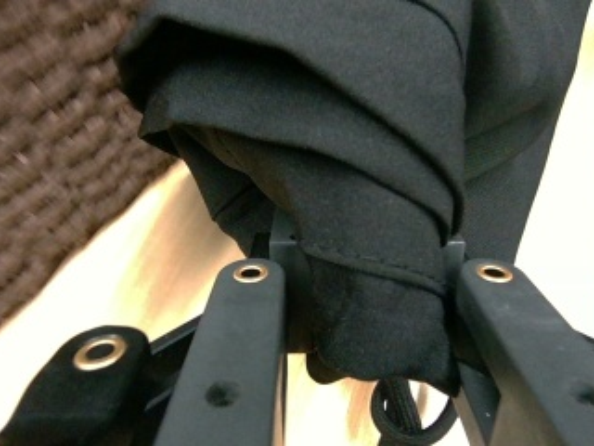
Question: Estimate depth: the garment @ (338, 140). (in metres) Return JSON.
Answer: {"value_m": 0.079}

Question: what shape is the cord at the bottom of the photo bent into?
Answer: a rounded loop

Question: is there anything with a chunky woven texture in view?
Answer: Yes, there's a chunky woven surface in the top left.

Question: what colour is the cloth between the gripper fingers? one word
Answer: black

